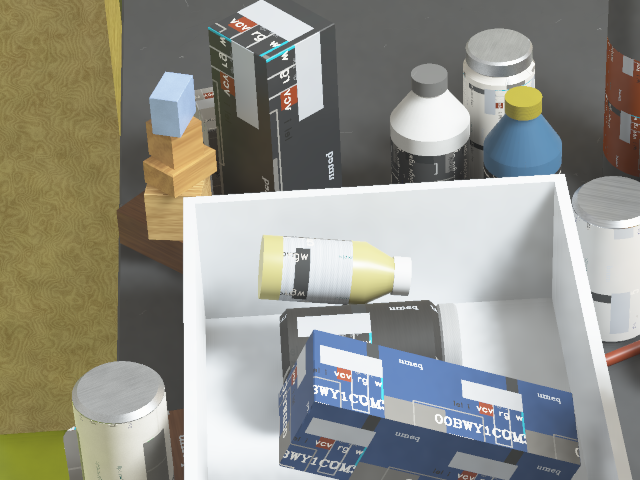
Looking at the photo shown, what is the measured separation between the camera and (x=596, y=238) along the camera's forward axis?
1.812m

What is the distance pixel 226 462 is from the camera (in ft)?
5.837

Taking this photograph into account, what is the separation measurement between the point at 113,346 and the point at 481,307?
1184 mm

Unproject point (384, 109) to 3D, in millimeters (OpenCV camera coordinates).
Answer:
(59, -119, 2148)

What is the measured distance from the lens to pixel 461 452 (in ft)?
5.335

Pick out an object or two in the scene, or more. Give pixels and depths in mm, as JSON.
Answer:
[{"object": "bottle", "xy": [429, 131], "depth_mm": 1929}, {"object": "box", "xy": [418, 418], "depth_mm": 1611}]

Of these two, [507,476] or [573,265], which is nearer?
[507,476]

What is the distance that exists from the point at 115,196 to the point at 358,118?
2.614 feet

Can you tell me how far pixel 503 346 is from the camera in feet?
6.143

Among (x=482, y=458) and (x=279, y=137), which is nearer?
(x=482, y=458)

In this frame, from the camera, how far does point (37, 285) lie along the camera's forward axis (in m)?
2.957

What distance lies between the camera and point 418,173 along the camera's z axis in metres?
1.951

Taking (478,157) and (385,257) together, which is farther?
(478,157)

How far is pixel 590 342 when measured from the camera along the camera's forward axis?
169.2 centimetres

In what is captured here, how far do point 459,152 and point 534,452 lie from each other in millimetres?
388

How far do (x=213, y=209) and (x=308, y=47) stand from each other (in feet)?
0.508

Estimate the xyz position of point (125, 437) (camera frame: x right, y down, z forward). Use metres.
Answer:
(-0.137, 0.139, 1.656)

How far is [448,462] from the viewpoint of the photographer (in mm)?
1633
